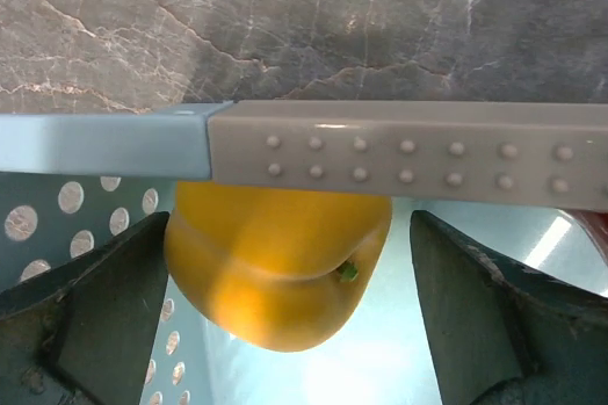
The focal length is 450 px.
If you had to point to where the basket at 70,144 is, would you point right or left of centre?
left
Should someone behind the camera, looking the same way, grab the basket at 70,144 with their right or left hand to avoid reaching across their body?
left
